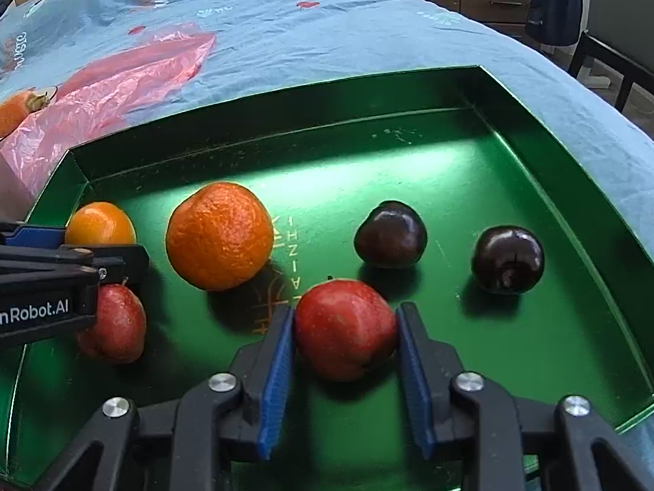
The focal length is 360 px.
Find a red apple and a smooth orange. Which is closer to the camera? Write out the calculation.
Red apple: at (345, 327), depth ≈ 10.6 cm
Smooth orange: at (99, 225), depth ≈ 14.4 cm
Depths: 10.6 < 14.4
Answer: red apple
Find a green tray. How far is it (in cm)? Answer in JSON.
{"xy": [295, 100], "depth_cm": 21.8}
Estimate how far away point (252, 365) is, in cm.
8.6
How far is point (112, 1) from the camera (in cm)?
74.7
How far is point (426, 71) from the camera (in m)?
0.217
